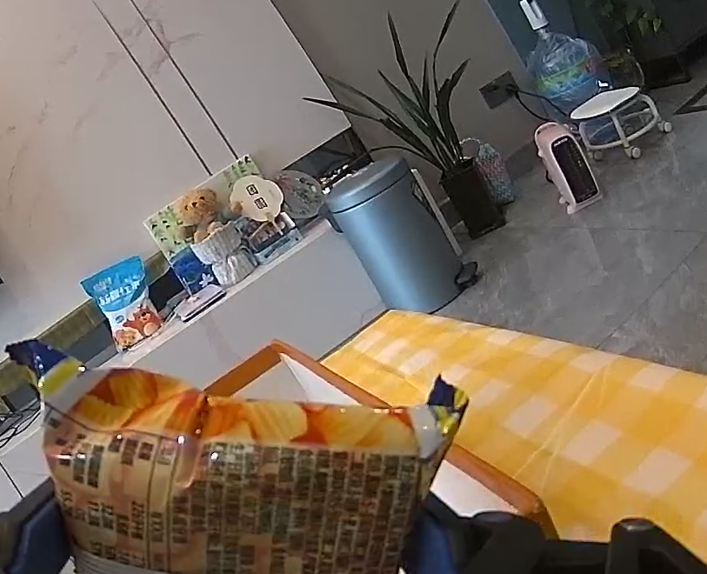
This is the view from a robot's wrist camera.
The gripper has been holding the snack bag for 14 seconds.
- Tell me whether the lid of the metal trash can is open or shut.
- The trash can's lid is shut.
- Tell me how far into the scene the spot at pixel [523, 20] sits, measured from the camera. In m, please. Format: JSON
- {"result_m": 2.23}
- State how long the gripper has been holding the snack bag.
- It has been holding the snack bag for 14 seconds.
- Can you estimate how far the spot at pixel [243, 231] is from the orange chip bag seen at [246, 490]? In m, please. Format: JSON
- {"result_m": 1.76}
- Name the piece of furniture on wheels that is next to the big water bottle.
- A white stool
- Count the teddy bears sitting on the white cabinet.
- One teddy bear
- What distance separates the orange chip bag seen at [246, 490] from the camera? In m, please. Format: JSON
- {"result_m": 0.10}
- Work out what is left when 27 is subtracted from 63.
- Subtracting 27 from 63 leaves 36.
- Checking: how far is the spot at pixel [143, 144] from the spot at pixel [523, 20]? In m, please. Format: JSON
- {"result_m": 1.44}
